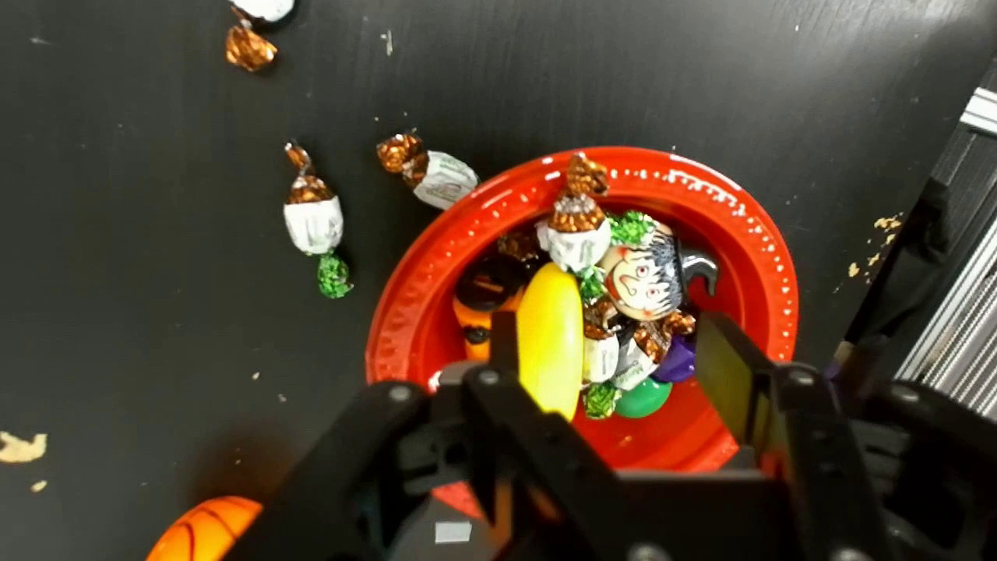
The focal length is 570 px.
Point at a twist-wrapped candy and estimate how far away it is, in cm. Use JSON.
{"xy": [441, 178], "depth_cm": 22.0}
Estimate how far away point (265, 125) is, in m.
0.219
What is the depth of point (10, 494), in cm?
27.1
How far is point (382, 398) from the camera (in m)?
0.113
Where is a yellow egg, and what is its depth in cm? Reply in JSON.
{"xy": [548, 316], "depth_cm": 19.8}
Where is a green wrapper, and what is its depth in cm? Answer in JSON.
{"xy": [333, 271], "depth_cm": 23.9}
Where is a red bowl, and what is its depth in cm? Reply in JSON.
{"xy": [676, 441], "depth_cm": 25.3}
